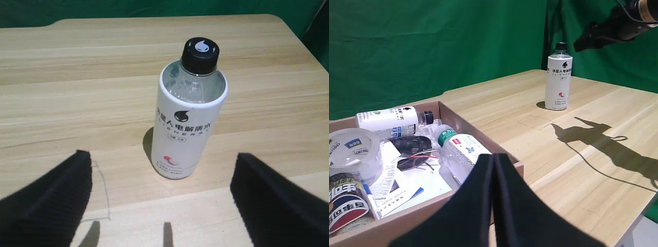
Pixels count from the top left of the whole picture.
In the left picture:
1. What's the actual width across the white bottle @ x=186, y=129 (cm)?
The white bottle @ x=186, y=129: about 6.0 centimetres.
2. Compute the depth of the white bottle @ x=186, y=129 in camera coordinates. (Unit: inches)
The camera is 9.5 inches from the white bottle @ x=186, y=129.
